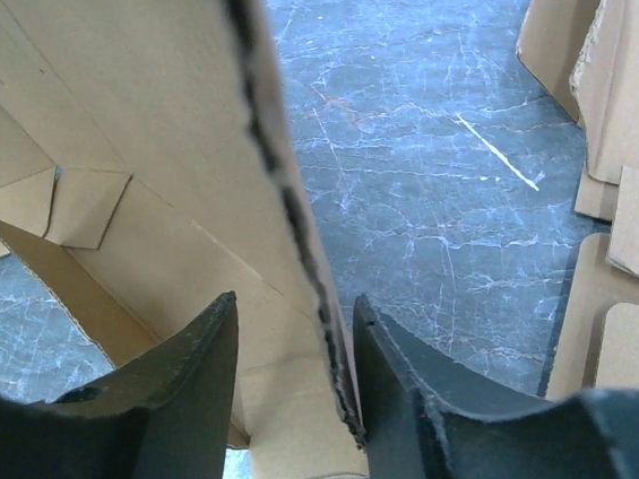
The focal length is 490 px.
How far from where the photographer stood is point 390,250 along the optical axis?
0.258 m

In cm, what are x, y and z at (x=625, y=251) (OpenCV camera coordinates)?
(13.0, 0.5, 21.2)

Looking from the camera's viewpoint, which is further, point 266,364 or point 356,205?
point 356,205

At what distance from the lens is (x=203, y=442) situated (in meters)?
0.088

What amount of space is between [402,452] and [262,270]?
18.8 cm

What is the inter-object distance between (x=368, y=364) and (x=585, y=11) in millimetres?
288

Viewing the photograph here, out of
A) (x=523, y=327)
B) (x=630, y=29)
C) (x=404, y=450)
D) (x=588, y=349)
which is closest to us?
(x=404, y=450)

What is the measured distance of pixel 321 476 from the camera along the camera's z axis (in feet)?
0.681

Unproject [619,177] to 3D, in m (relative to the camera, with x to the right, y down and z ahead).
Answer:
(0.138, -0.028, 0.231)

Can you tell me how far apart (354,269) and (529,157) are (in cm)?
11.6

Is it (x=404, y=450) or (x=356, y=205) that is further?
(x=356, y=205)

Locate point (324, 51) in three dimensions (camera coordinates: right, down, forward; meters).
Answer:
(0.003, -0.132, 0.346)

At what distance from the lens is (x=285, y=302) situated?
253mm

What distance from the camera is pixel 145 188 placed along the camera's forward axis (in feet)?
1.009

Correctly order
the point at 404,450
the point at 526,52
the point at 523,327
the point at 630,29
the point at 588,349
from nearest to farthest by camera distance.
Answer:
the point at 404,450, the point at 588,349, the point at 523,327, the point at 526,52, the point at 630,29

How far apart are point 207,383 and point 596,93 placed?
234 mm

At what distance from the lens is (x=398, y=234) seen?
26.2 centimetres

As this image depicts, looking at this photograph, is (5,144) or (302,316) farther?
(5,144)

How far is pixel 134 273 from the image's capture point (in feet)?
0.905

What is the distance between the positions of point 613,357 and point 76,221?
11.65 inches

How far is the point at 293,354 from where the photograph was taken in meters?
0.237

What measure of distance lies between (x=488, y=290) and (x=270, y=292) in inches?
4.26

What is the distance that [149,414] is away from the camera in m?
0.059
